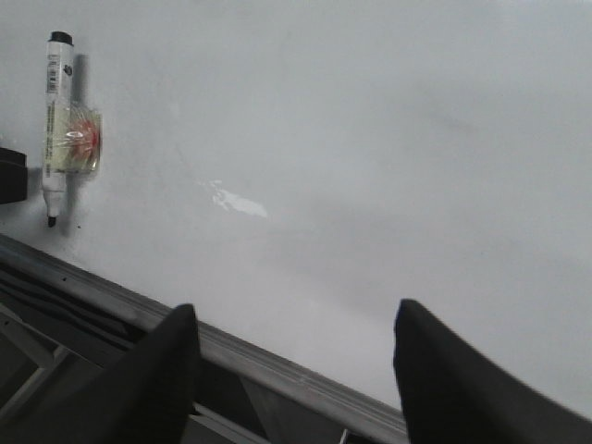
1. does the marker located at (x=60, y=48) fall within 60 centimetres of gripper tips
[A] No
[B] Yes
B
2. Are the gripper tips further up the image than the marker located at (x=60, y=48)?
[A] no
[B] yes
A
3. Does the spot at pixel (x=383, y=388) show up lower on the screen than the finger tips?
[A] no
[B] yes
B
